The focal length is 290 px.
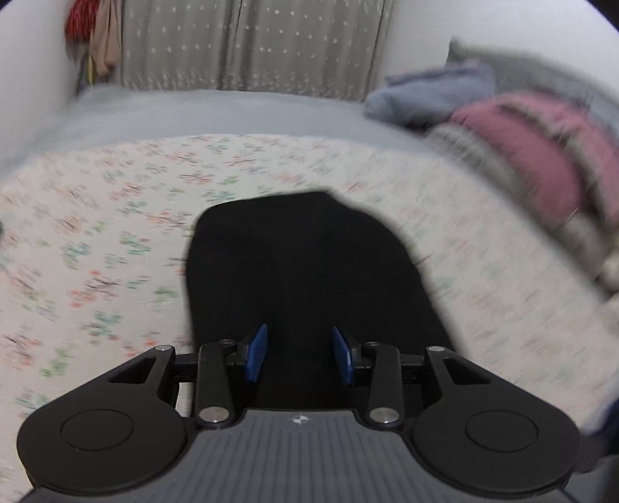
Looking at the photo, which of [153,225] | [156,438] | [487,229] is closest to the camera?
[156,438]

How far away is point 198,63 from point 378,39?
1496 millimetres

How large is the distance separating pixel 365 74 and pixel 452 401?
264.9cm

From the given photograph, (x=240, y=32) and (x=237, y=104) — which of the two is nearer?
(x=237, y=104)

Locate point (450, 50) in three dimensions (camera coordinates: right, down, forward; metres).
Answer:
(0.942, -1.345, 1.251)

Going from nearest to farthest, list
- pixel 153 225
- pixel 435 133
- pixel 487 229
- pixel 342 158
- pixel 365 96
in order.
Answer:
1. pixel 153 225
2. pixel 487 229
3. pixel 342 158
4. pixel 435 133
5. pixel 365 96

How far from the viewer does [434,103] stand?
34.73 inches

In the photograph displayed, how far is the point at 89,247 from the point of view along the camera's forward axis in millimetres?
275

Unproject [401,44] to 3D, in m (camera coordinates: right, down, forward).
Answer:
(0.832, -1.800, 1.739)

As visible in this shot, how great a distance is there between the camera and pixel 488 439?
46 mm

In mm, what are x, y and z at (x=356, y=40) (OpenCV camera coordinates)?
(473, -1860, 1828)

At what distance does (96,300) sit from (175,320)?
89mm

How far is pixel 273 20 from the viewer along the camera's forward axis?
5.254 ft

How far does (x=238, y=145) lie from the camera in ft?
1.80

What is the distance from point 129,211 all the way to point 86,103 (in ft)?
3.38

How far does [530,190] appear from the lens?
21.57 inches

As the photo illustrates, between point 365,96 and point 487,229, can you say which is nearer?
point 487,229

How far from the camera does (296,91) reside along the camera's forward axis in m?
2.07

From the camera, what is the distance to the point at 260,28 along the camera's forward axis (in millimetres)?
1623

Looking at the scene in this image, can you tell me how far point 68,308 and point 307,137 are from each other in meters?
0.62

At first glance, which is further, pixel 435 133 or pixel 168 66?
pixel 168 66

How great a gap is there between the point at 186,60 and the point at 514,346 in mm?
2402

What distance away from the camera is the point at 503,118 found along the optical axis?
64.2 cm
